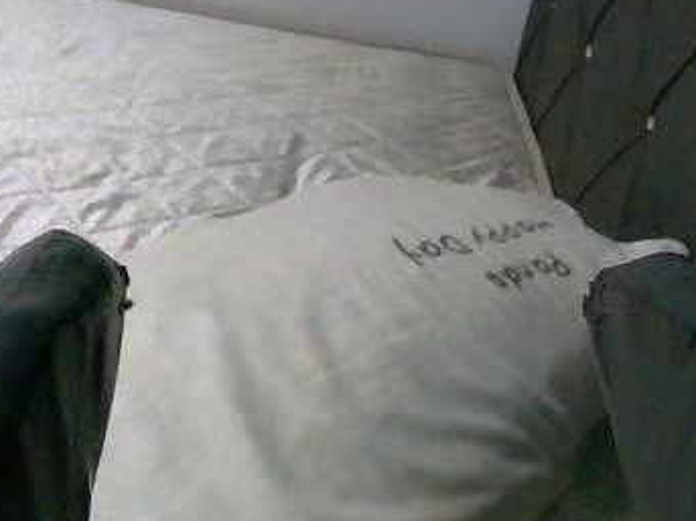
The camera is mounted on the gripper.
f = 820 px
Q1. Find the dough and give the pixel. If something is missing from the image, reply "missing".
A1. missing

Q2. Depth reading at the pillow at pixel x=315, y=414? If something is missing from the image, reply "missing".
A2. Seen from the camera, the pillow at pixel x=315, y=414 lies at a depth of 15.7 inches.

